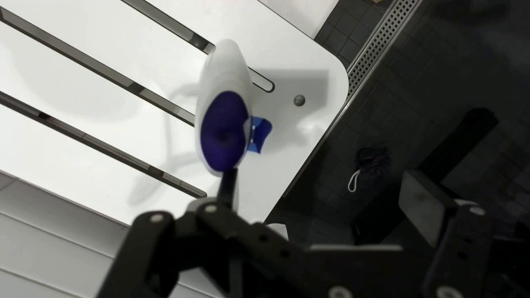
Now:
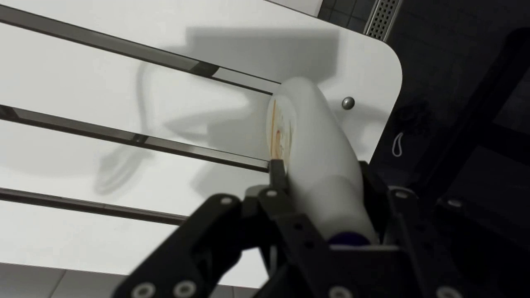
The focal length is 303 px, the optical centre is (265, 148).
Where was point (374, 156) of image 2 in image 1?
[331, 185]
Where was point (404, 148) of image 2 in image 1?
[358, 186]
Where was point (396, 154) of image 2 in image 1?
[351, 189]
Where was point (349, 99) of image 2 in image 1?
[301, 97]
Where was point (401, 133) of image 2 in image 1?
[359, 171]
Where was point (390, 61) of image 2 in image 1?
[340, 77]
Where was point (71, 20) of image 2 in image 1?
out of view
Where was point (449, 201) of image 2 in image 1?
on the gripper
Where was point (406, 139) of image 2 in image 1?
[362, 177]
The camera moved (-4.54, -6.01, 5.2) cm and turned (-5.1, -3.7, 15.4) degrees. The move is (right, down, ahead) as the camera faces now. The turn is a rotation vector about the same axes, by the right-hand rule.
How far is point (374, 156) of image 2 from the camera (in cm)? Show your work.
In image 1: (331, 185)
Lens distortion: small
With the camera's turn undone = (331, 185) rotated by (5.1, 3.7, -15.4) degrees = (355, 137)
Parallax in x = 355 − 374 = -19 px
Pixels from centre = 355 − 265 = 90 px
Depth = (focal length × move right − pixels from centre × move ahead) ÷ parallax = (303 × (-4.54) − 90 × 5.2) ÷ (-19) = (-1375.62 − 468) ÷ (-19) = -1843.62 ÷ (-19) = 97.0 cm
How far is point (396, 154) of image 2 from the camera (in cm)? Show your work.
In image 1: (351, 189)
Lens distortion: small
With the camera's turn undone = (351, 189) rotated by (5.1, 3.7, -15.4) degrees = (376, 135)
Parallax in x = 376 − 396 = -20 px
Pixels from centre = 376 − 265 = 111 px
Depth = (focal length × move right − pixels from centre × move ahead) ÷ parallax = (303 × (-4.54) − 111 × 5.2) ÷ (-20) = (-1375.62 − 577.2) ÷ (-20) = -1952.82 ÷ (-20) = 97.6 cm
